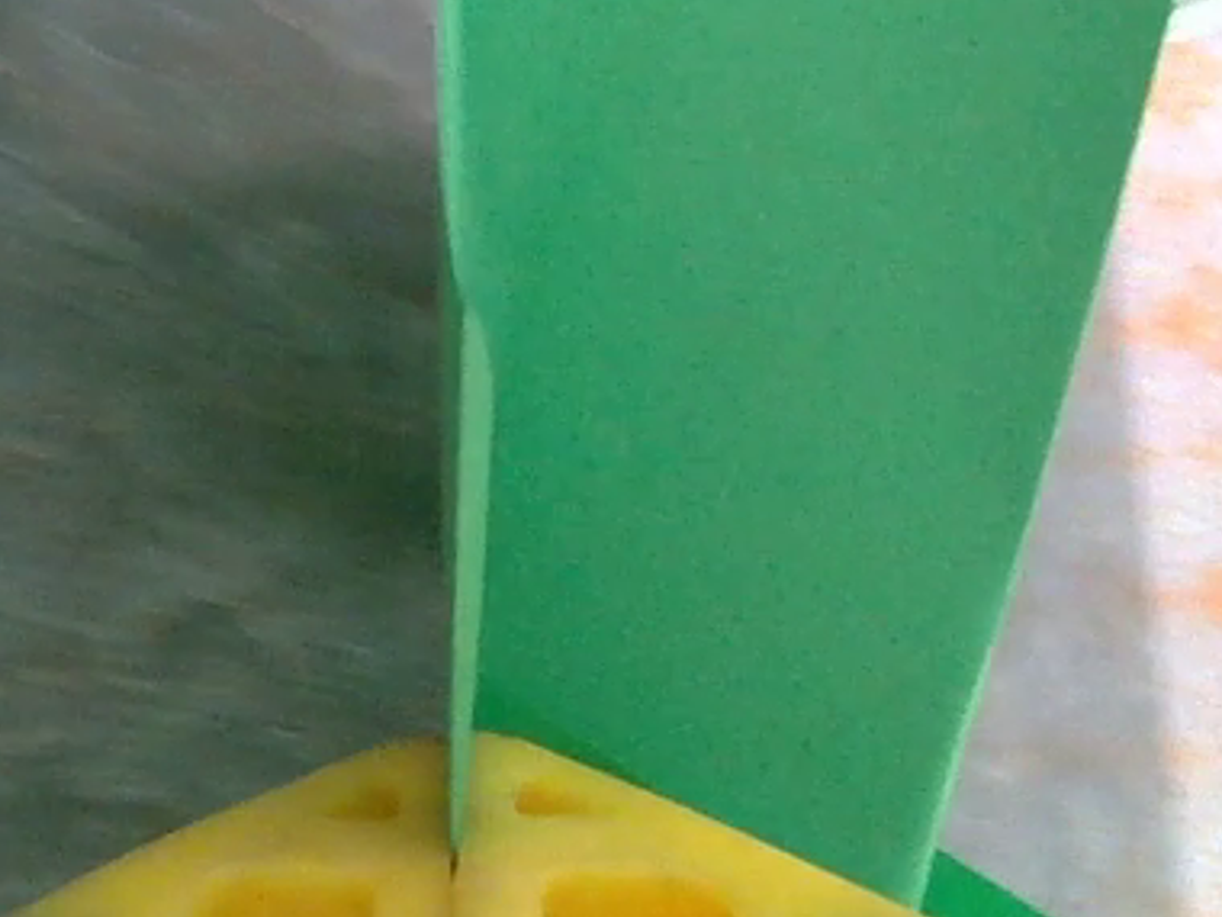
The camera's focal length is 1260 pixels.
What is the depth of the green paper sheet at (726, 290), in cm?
10.4
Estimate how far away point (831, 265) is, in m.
0.106
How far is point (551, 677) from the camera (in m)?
0.104
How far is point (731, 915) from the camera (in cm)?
6.8
